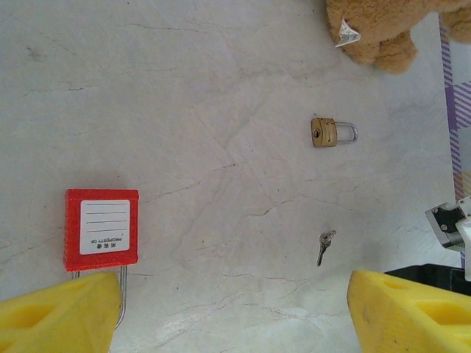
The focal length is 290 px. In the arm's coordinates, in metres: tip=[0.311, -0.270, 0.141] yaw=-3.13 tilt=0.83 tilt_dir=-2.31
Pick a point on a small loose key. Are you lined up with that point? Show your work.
Small loose key: pixel (324, 246)
Going straight down, the gripper lands at: (133, 252)
Gap right in the picture ≈ 0.204 m
Gap up in the picture ≈ -0.014 m (as if seen from straight overhead; perspective puts the point's pixel above the landing spot)
Picture right, in the arm's axes = (cos(yaw), sin(yaw)) = (cos(-3.13), sin(-3.13)) = (-1.000, -0.012)
Picture up, in the arm's axes = (-sin(yaw), cos(yaw)) = (0.012, -1.000)
Move = gap right * picture right + gap up * picture up = 0.204 * (-1.000, -0.012) + (-0.014) * (0.012, -1.000) = (-0.204, 0.012) m
Goal = tip + move = (0.311, -0.270) + (-0.204, 0.012) = (0.107, -0.258) m
Distance to move = sqrt((-0.204)^2 + 0.012^2) = 0.204 m
Lined up (within 0.02 m)? 0.204 >= 0.02, so no
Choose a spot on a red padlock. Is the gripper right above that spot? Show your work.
Red padlock: pixel (101, 229)
Going straight down, the gripper lands at: (133, 252)
Gap right in the picture ≈ -0.018 m
Gap up in the picture ≈ 0.014 m
Picture right, in the arm's axes = (cos(yaw), sin(yaw)) = (cos(-3.13), sin(-3.13)) = (-1.000, -0.012)
Picture up, in the arm's axes = (-sin(yaw), cos(yaw)) = (0.012, -1.000)
Move = gap right * picture right + gap up * picture up = -0.018 * (-1.000, -0.012) + 0.014 * (0.012, -1.000) = (0.018, -0.014) m
Goal = tip + move = (0.311, -0.270) + (0.018, -0.014) = (0.329, -0.284) m
Distance to move = sqrt(0.018^2 + (-0.014)^2) = 0.023 m
Lined up (within 0.02 m)? 0.023 >= 0.02, so no
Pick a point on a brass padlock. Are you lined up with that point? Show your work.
Brass padlock: pixel (329, 134)
Going straight down, the gripper lands at: (133, 252)
Gap right in the picture ≈ 0.196 m
Gap up in the picture ≈ 0.101 m
Picture right, in the arm's axes = (cos(yaw), sin(yaw)) = (cos(-3.13), sin(-3.13)) = (-1.000, -0.012)
Picture up, in the arm's axes = (-sin(yaw), cos(yaw)) = (0.012, -1.000)
Move = gap right * picture right + gap up * picture up = 0.196 * (-1.000, -0.012) + 0.101 * (0.012, -1.000) = (-0.195, -0.103) m
Goal = tip + move = (0.311, -0.270) + (-0.195, -0.103) = (0.116, -0.373) m
Distance to move = sqrt((-0.195)^2 + (-0.103)^2) = 0.221 m
Lined up (within 0.02 m)? 0.221 >= 0.02, so no
